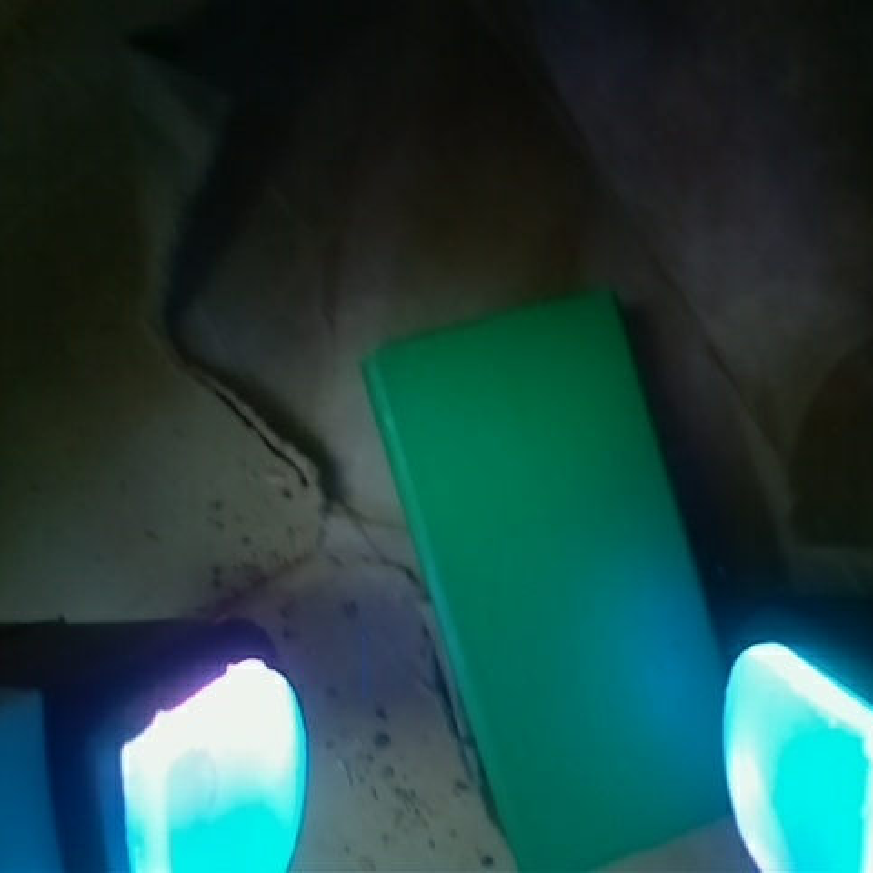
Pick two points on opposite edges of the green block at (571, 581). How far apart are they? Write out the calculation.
Actual span ≈ 2.9 cm
Edges: (439, 621), (687, 547)
Apparent span = √((687 - 439)² + (621 - 547)²) = 259 px
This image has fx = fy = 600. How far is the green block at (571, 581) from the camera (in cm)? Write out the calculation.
Distance from the camera = focal length · actual span / apparent span = 600 · 2.9 / 259 = 6.7 cm
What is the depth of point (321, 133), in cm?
8.6
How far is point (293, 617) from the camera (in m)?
0.088
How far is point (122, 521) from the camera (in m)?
0.088
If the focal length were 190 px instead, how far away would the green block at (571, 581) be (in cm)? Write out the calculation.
Distance from the camera = focal length · actual span / apparent span = 190 · 2.9 / 259 = 2.1 cm
